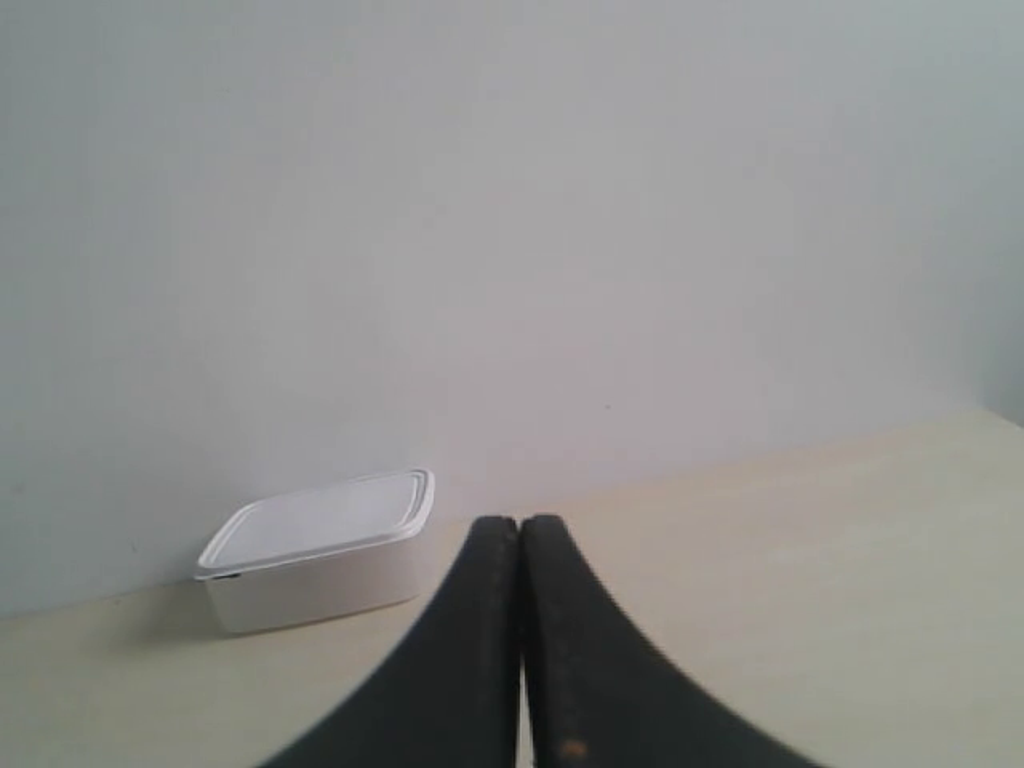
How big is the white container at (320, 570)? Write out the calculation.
True size ≈ 18.6 cm
Edge pixels: (196, 580), (423, 532)
Size in the image = √((423 - 196)² + (580 - 532)²) = 232 px
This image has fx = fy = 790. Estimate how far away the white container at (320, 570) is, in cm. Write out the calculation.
Distance from the camera = focal length × true size / size in the image = 790 × 18.6 / 232 = 63.3 cm
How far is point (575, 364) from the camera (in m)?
0.714
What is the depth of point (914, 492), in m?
0.640
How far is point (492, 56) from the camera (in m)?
0.630
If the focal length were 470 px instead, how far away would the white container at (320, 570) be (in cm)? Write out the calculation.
Distance from the camera = focal length × true size / size in the image = 470 × 18.6 / 232 = 37.7 cm
